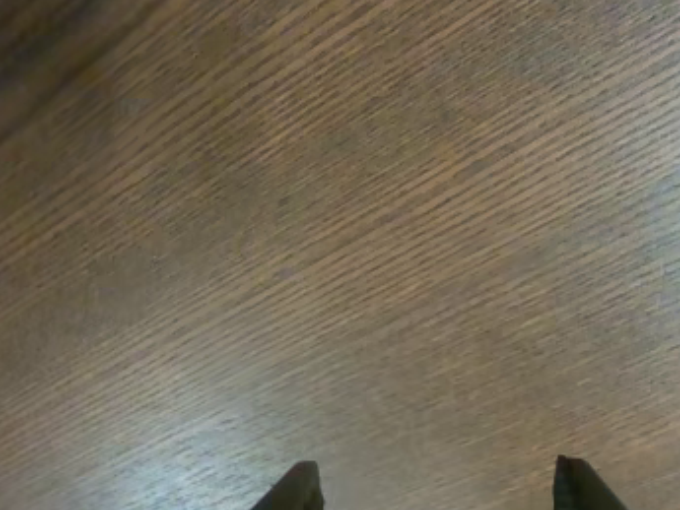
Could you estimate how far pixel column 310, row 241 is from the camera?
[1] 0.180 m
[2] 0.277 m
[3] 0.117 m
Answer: [1] 0.180 m
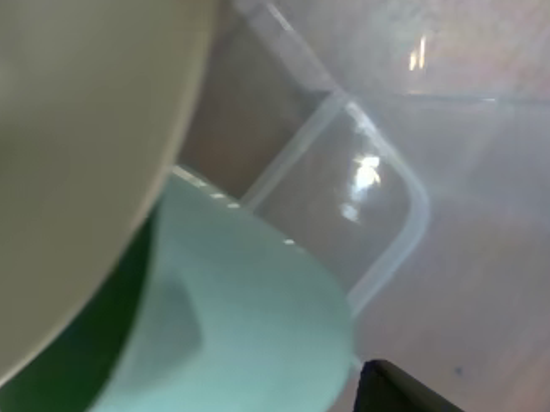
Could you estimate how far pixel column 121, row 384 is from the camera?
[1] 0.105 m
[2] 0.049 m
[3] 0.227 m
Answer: [1] 0.105 m
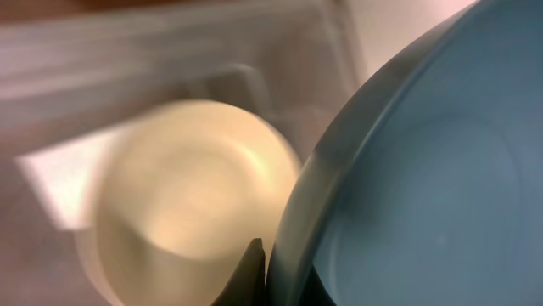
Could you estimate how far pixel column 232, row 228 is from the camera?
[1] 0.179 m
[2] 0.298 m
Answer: [2] 0.298 m
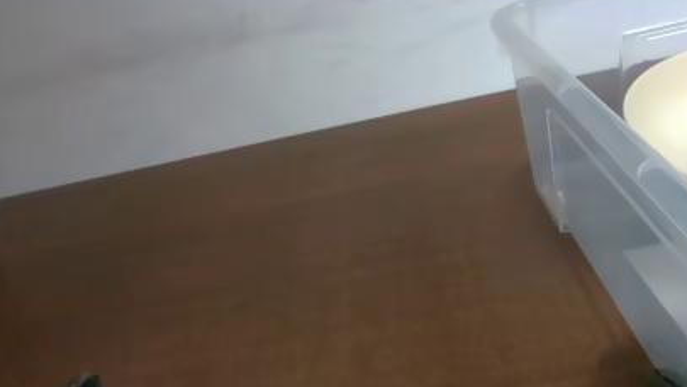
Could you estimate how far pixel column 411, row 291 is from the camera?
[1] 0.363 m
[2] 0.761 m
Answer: [1] 0.363 m
